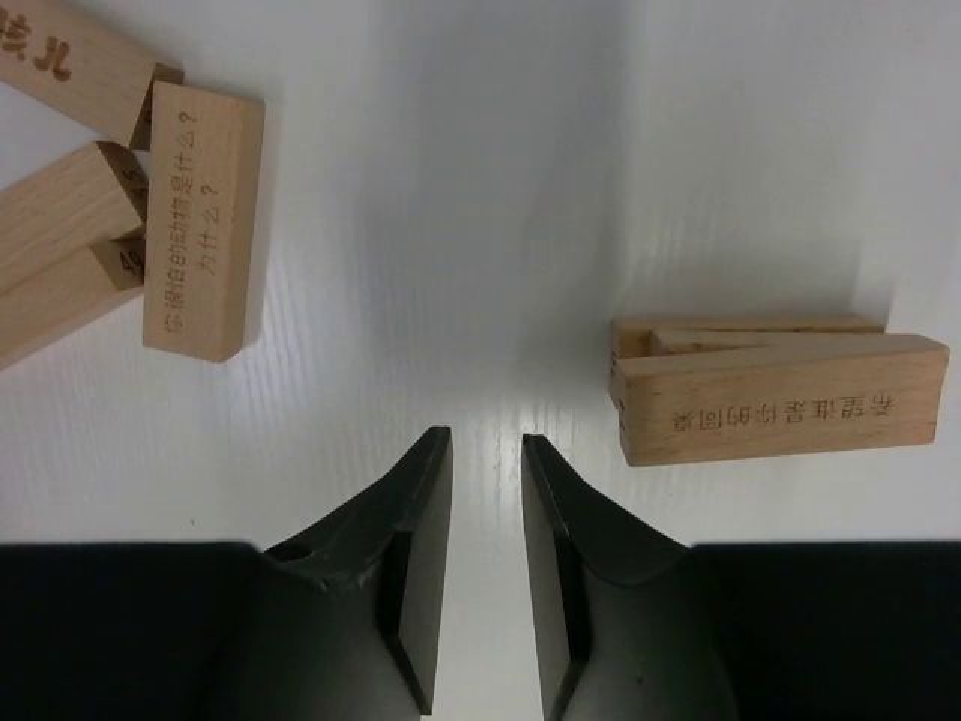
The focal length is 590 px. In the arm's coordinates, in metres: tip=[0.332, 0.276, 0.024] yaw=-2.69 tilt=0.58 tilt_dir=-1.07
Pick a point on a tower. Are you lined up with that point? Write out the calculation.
Tower: at (780, 388)
Going straight down, the gripper lands at: (485, 399)
Gap right in the picture: about 0.073 m
Gap up in the picture: about 0.018 m
Picture right, in the arm's axes = (cos(yaw), sin(yaw)) = (cos(-2.69), sin(-2.69)) = (-0.900, -0.436)
Picture up, in the arm's axes = (-sin(yaw), cos(yaw)) = (0.436, -0.900)
Move = gap right * picture right + gap up * picture up = 0.073 * (-0.900, -0.436) + 0.018 * (0.436, -0.900) = (-0.058, -0.048) m
New position = tip + move = (0.332, 0.276) + (-0.058, -0.048) = (0.274, 0.228) m
Distance to move = sqrt((-0.058)^2 + (-0.048)^2) = 0.075 m
Lined up (within 0.02 m)? 0.075 >= 0.02, so no
